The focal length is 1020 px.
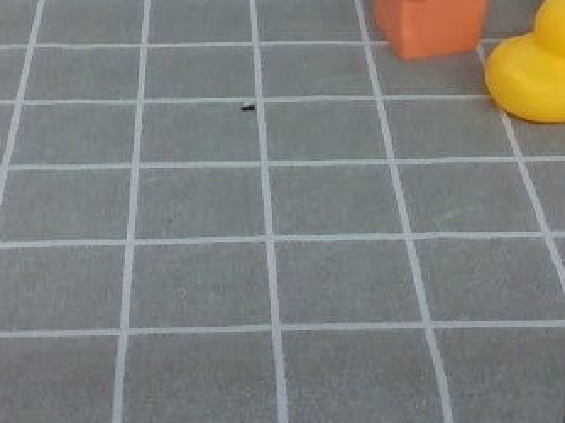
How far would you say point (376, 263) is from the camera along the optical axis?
0.374 m

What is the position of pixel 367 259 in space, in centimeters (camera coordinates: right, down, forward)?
(3.1, 1.8, 37.6)

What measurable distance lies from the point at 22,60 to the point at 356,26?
159 mm

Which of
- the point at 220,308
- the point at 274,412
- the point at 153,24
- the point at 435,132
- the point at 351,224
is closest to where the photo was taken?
the point at 274,412

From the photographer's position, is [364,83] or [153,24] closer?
[364,83]

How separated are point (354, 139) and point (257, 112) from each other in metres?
0.044

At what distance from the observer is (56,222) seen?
0.385m

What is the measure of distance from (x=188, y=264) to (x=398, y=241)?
0.079 m

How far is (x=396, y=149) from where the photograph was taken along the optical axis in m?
0.423

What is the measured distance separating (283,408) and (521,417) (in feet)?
0.243

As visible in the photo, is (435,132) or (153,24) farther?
(153,24)

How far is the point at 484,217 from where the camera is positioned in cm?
39.4

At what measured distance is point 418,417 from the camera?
32.6cm

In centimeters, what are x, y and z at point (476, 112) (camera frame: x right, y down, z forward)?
(8.4, -4.3, 44.3)

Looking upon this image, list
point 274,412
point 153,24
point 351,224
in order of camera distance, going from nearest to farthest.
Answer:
point 274,412
point 351,224
point 153,24

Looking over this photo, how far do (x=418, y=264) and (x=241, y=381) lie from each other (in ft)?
0.272

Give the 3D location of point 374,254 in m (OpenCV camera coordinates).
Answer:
(0.034, 0.016, 0.378)

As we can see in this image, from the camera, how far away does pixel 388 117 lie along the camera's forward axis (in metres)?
0.440

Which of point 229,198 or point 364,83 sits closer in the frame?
point 229,198

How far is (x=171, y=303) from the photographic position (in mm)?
357

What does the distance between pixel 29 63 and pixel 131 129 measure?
7.1cm

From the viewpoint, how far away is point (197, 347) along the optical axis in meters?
0.343

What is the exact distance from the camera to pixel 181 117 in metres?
0.437
